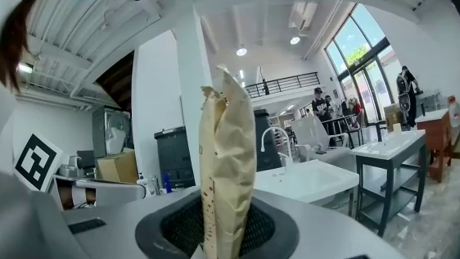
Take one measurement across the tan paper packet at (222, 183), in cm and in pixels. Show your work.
Physical size ≈ 3.5 cm
Endpoints: (200, 183), (254, 183)
Apparent size = 254 − 200 = 54 px
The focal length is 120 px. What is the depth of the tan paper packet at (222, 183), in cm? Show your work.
Depth = focal length × physical size / apparent size = 120 × 3.5 / 54 = 7.8 cm
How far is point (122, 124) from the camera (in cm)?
195.0
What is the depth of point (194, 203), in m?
0.077
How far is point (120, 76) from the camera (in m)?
2.042
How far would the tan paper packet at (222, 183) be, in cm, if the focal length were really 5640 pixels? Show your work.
Depth = focal length × physical size / apparent size = 5640 × 3.5 / 54 = 365.6 cm
